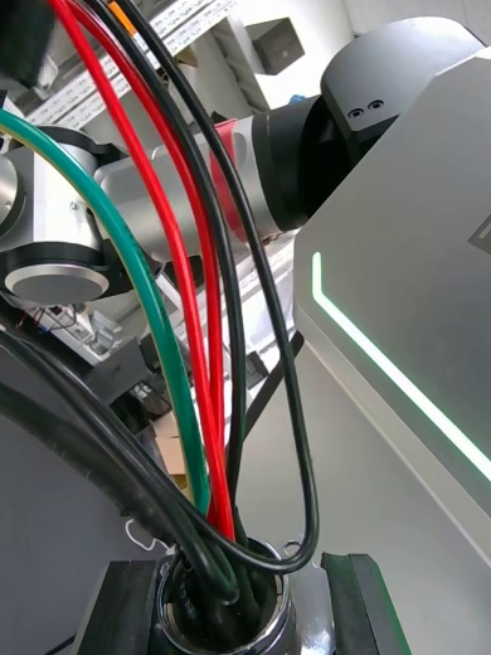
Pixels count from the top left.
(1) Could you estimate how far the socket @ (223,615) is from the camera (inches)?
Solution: 3.4 in
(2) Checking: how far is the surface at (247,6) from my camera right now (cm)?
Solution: 260.3 cm
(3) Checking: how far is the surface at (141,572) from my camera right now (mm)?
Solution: 101 mm
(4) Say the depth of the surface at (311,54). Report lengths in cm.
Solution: 286.6 cm
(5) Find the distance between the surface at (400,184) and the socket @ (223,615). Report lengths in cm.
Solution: 17.8 cm
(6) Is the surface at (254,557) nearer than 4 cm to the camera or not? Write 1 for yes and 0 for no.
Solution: 0
